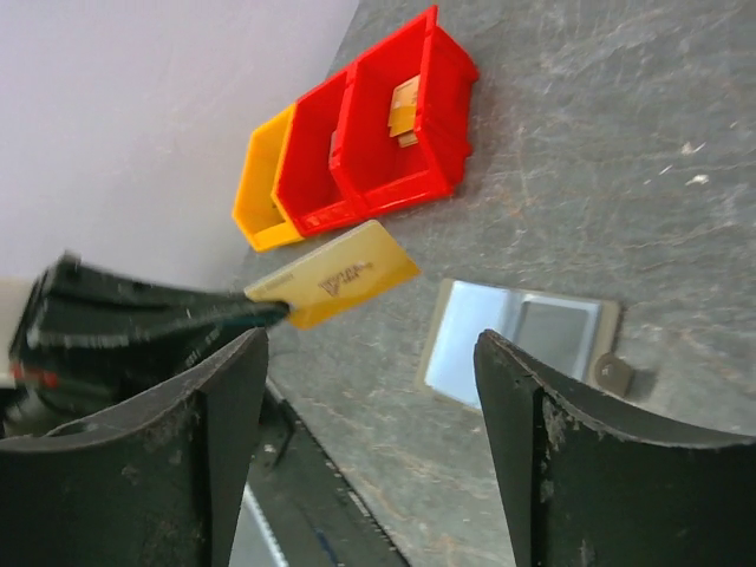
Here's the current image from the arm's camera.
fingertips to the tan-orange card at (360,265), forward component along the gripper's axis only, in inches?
Around 3.5 in forward.

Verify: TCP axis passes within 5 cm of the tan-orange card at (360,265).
no

